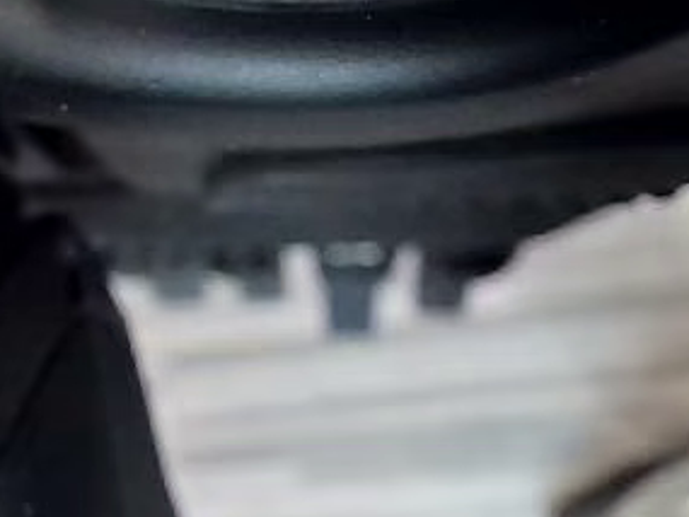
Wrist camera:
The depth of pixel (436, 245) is 91 mm.
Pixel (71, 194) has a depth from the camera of 65 mm.
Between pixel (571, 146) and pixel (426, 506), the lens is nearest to pixel (571, 146).
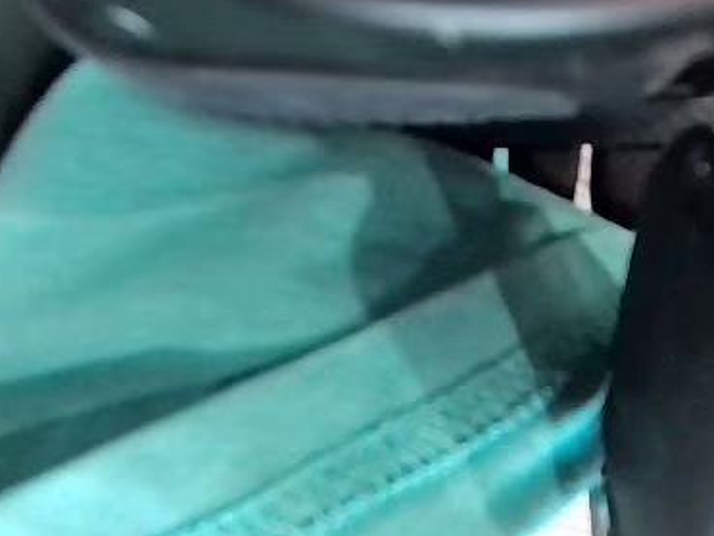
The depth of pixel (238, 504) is 74 mm.
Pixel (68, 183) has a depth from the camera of 87 mm.
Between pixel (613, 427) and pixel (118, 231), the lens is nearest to pixel (613, 427).
